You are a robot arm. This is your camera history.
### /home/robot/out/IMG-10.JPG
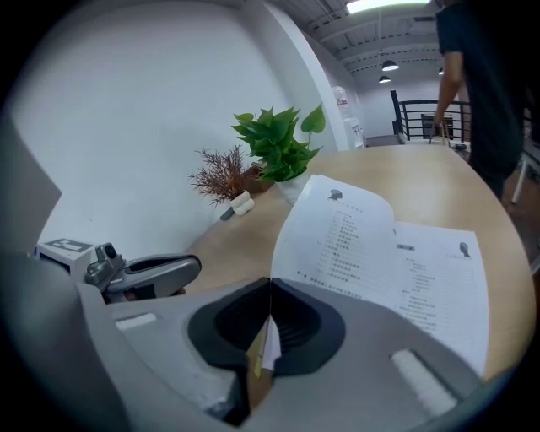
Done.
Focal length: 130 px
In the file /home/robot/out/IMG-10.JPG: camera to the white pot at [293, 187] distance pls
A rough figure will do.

35 cm

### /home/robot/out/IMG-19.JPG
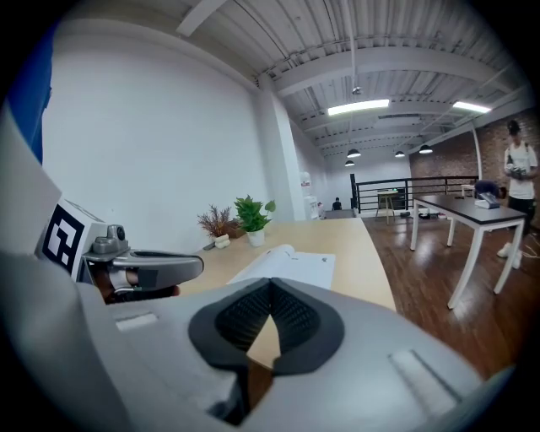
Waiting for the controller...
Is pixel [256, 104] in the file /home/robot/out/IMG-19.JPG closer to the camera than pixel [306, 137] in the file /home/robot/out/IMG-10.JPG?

no

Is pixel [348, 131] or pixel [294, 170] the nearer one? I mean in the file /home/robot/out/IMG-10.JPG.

pixel [294, 170]

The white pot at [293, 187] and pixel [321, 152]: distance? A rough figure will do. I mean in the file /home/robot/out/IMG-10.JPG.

109 cm

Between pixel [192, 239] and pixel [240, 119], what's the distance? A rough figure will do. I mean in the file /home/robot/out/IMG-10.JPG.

54 cm

